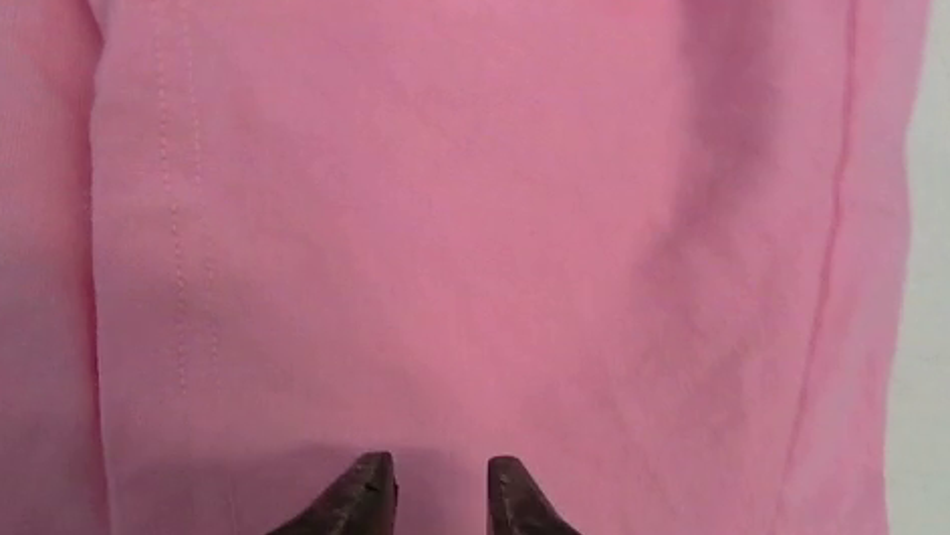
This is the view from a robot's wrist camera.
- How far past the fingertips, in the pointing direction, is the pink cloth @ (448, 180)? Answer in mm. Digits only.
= 62
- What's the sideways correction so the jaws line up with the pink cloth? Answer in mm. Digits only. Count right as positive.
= 1
